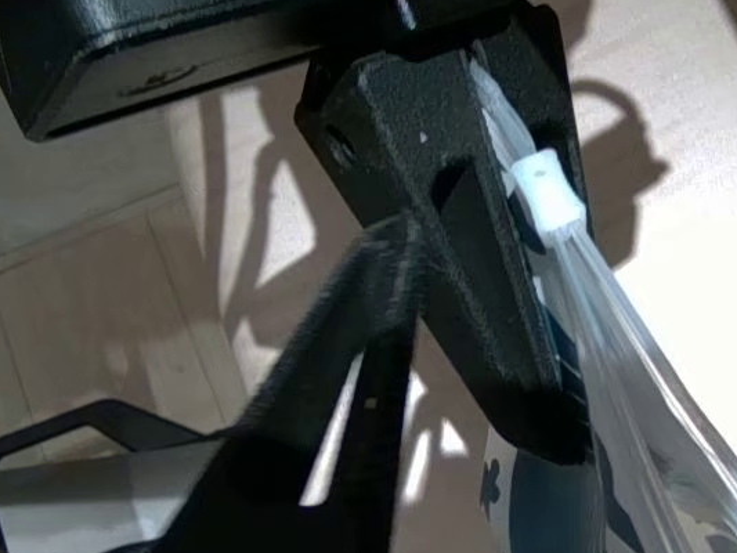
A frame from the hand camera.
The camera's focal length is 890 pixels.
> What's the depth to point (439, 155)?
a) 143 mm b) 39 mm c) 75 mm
a) 143 mm
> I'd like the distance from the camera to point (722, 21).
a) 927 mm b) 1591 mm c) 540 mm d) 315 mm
d) 315 mm
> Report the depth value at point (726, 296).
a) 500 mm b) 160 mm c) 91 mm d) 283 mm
d) 283 mm
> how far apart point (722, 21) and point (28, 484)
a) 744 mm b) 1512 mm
a) 744 mm
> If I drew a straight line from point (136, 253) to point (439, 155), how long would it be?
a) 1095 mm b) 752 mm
a) 1095 mm
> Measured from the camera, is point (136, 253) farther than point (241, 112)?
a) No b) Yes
b) Yes
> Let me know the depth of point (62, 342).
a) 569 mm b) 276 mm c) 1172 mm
c) 1172 mm
